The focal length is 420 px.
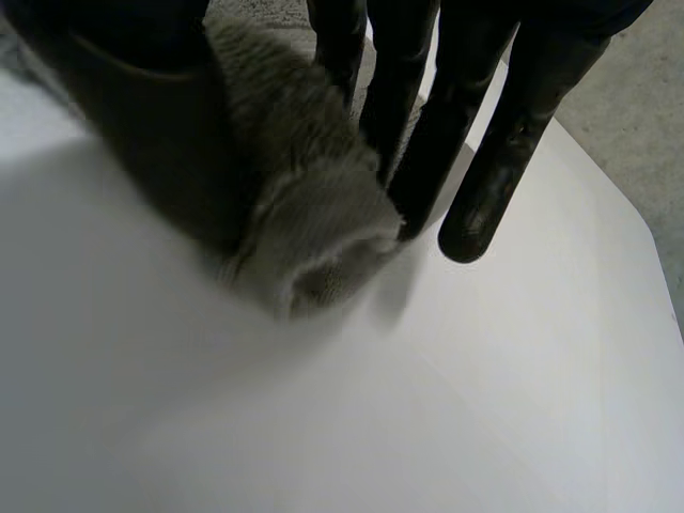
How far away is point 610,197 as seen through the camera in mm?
511

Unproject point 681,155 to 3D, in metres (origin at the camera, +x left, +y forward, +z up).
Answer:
(-0.432, 0.526, 0.123)

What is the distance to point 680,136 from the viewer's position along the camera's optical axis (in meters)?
0.518

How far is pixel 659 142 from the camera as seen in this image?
0.530 meters

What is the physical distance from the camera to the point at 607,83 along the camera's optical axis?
0.526 m

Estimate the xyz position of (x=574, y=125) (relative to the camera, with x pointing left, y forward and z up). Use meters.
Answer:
(-0.318, 0.563, 0.172)

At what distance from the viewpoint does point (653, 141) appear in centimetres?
53.2

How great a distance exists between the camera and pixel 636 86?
51.4cm

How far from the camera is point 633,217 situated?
0.527 m

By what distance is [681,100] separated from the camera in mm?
502

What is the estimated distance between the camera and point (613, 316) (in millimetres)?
317
